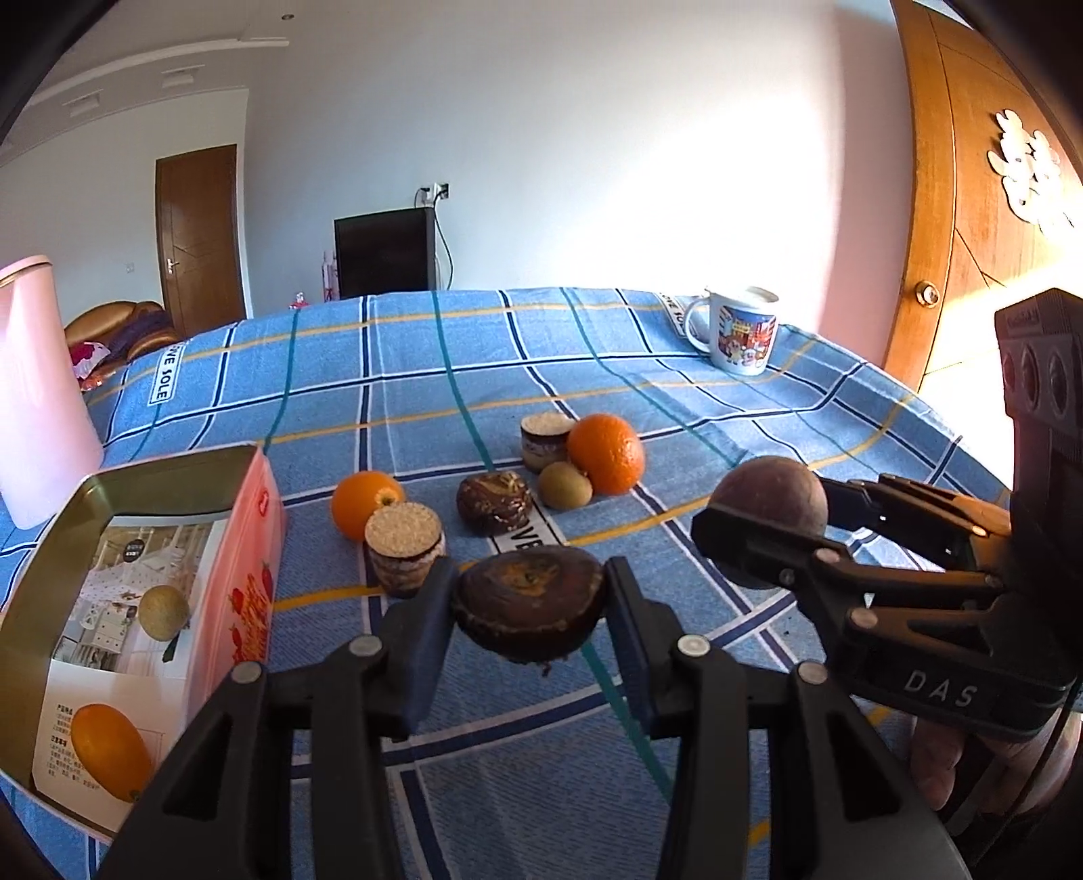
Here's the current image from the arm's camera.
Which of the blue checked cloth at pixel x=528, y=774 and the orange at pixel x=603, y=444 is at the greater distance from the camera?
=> the orange
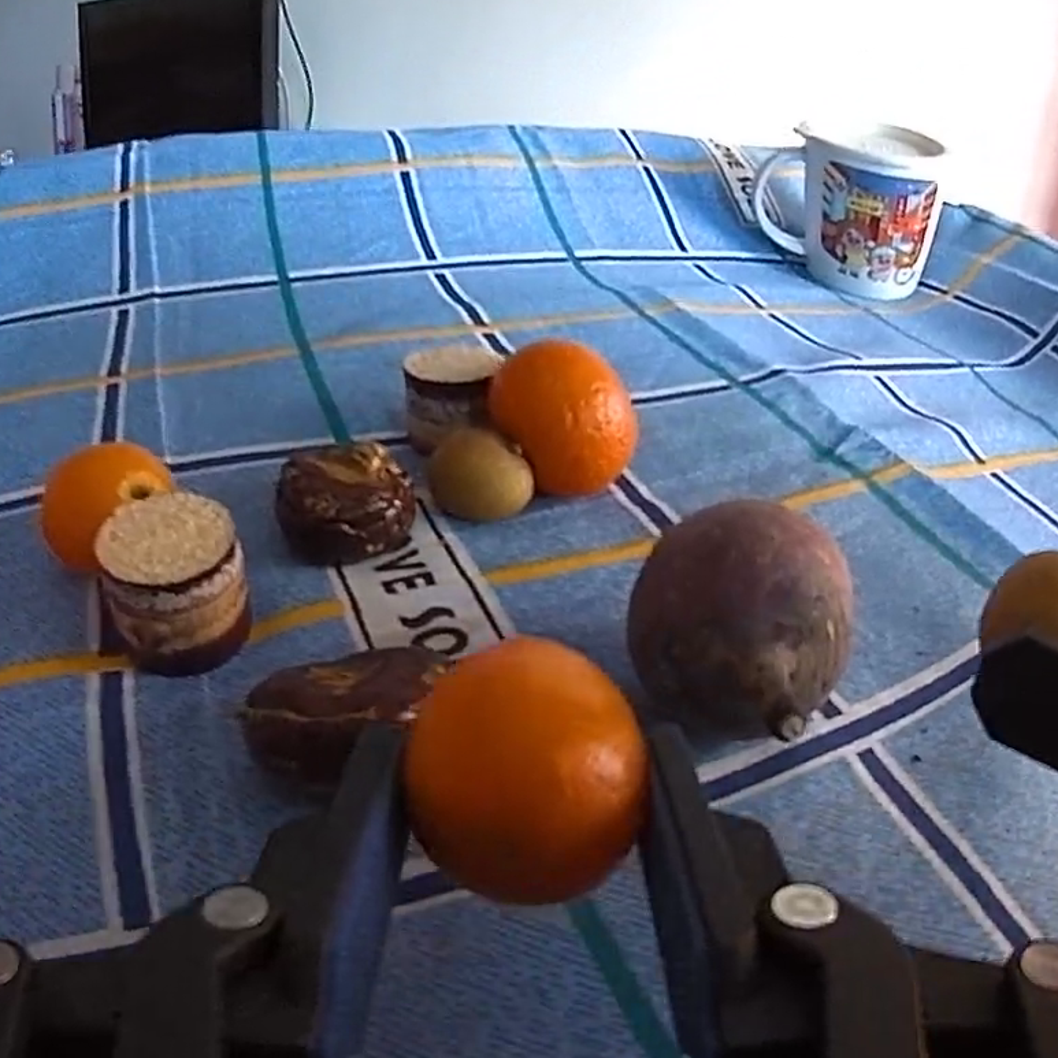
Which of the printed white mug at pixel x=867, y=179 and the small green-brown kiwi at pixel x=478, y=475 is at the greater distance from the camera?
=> the printed white mug
